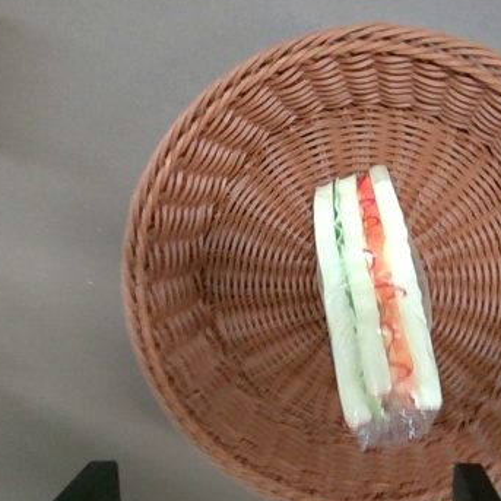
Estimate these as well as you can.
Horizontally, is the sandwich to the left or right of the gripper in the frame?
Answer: right
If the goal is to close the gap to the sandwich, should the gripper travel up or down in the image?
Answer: up
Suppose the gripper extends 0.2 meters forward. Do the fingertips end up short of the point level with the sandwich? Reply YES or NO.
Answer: NO
